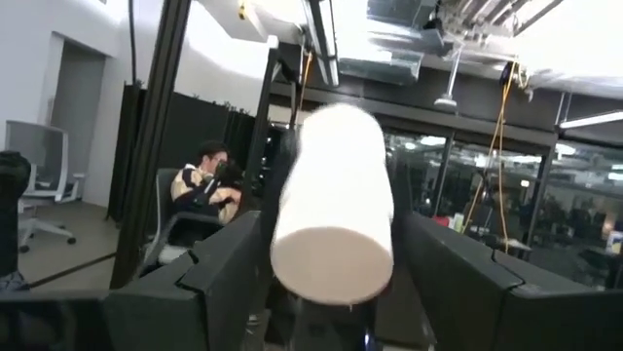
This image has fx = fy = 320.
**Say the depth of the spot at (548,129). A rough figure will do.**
It's about 4.07 m away.

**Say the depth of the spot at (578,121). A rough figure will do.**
It's about 3.79 m away.

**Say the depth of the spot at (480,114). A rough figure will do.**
It's about 4.29 m away.

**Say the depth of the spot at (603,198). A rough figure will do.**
It's about 3.87 m away.

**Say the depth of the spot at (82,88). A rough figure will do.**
It's about 3.75 m away.

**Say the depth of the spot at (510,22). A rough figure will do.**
It's about 2.85 m away.

